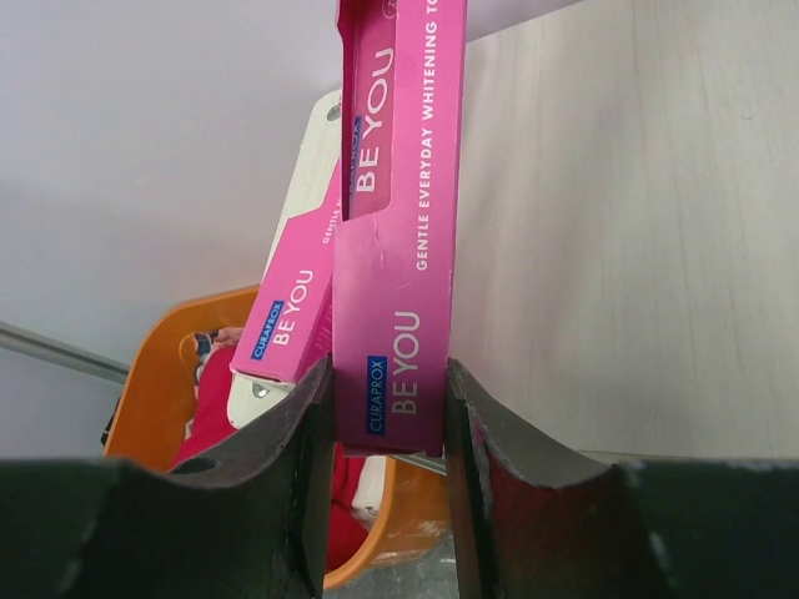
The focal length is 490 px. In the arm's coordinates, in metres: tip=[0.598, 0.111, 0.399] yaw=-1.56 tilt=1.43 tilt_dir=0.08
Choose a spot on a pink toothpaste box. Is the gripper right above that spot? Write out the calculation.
Pink toothpaste box: at (403, 46)
Where the gripper would land: (390, 368)
Error right in the image ≈ 0.037 m
Error up in the image ≈ 0.057 m
Image right, in the arm's axes = (cos(yaw), sin(yaw)) = (cos(-1.56), sin(-1.56)) = (0.011, -1.000)
Image up, in the arm's axes = (-sin(yaw), cos(yaw)) = (1.000, 0.011)
Move = error right × image right + error up × image up = 0.037 × (0.011, -1.000) + 0.057 × (1.000, 0.011) = (0.057, -0.036) m
Goal = tip + move = (0.598, 0.111) + (0.057, -0.036) = (0.655, 0.075) m
Distance to move = √(0.057² + (-0.036)²) = 0.067 m
Lined up (within 0.02 m)? 0.067 ≥ 0.02, so no
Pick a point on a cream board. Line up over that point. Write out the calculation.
Cream board: at (628, 275)
Where the gripper would land: (390, 368)
Error right in the image ≈ 0.072 m
Error up in the image ≈ 0.027 m
Image right, in the arm's axes = (cos(yaw), sin(yaw)) = (cos(-1.56), sin(-1.56)) = (0.011, -1.000)
Image up, in the arm's axes = (-sin(yaw), cos(yaw)) = (1.000, 0.011)
Move = error right × image right + error up × image up = 0.072 × (0.011, -1.000) + 0.027 × (1.000, 0.011) = (0.028, -0.072) m
Goal = tip + move = (0.598, 0.111) + (0.028, -0.072) = (0.626, 0.039) m
Distance to move = √(0.028² + (-0.072)²) = 0.077 m
Lined up to begin with (within 0.02 m)? 0.077 ≥ 0.02, so no
